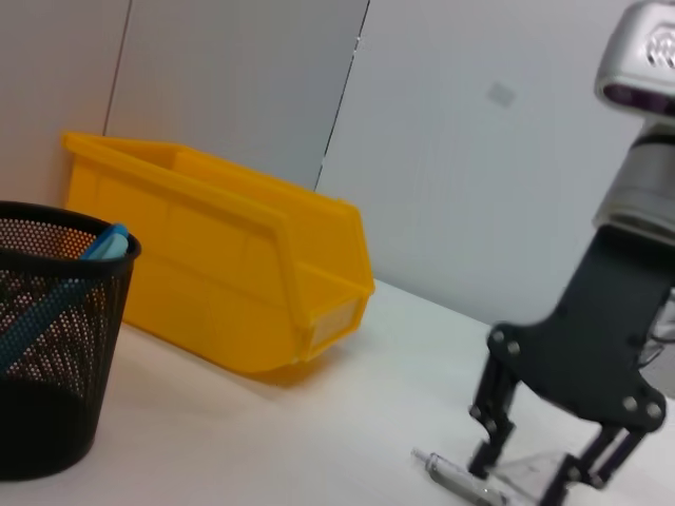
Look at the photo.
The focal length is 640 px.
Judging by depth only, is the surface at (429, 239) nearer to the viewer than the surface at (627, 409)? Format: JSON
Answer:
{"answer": false}
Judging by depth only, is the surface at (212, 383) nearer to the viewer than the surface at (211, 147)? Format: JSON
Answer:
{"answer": true}
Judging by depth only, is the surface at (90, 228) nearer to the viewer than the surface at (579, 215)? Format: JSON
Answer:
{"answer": true}
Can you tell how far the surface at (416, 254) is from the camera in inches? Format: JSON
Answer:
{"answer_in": 33.1}
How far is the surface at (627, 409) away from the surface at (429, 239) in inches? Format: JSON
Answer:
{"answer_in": 20.8}
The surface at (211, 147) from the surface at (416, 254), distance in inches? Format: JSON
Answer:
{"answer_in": 12.9}
